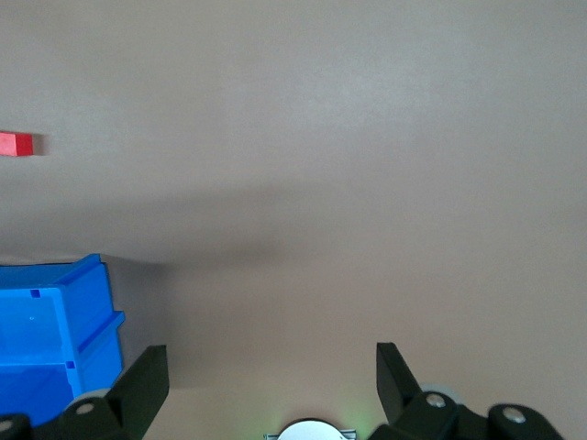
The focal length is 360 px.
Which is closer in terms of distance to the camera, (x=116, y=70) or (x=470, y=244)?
(x=116, y=70)

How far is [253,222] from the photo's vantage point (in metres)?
0.615

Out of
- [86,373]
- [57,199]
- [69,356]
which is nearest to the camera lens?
[69,356]

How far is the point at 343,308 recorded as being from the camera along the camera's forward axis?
64.8 centimetres

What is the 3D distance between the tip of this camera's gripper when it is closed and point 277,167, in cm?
45.3

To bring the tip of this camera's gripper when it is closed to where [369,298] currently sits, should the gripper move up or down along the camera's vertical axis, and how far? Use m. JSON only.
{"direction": "down", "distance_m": 0.080}

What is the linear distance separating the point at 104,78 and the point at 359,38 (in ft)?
1.346

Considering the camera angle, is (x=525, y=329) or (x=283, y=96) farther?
(x=525, y=329)

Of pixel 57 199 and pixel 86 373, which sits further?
pixel 57 199

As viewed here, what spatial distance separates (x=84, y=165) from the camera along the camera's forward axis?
60.1 cm

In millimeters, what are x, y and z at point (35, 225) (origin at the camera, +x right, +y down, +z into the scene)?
(-467, 6, 630)

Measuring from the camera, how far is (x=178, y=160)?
1.948 feet

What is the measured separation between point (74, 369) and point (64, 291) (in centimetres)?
12.2

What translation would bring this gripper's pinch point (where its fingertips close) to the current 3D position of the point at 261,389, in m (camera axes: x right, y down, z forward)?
(-0.056, 0.271, 0.533)

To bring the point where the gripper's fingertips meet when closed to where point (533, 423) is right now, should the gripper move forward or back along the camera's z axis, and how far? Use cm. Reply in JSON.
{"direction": "back", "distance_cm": 7.2}

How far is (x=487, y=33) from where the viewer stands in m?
0.531

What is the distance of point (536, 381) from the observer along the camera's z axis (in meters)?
0.672

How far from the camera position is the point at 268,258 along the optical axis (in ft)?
2.067

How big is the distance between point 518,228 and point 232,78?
0.539m

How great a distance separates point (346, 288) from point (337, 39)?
0.411 m

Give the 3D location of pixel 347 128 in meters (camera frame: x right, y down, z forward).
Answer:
(0.083, -0.150, 0.572)

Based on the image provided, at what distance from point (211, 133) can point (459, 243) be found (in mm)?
461

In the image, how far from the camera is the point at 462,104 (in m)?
0.557

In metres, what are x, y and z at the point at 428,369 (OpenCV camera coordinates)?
(0.254, 0.284, 0.673)

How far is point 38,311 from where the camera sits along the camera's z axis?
66.0cm

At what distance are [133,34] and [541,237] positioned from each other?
0.750m

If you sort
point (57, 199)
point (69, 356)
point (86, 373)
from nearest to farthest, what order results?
point (69, 356) < point (86, 373) < point (57, 199)
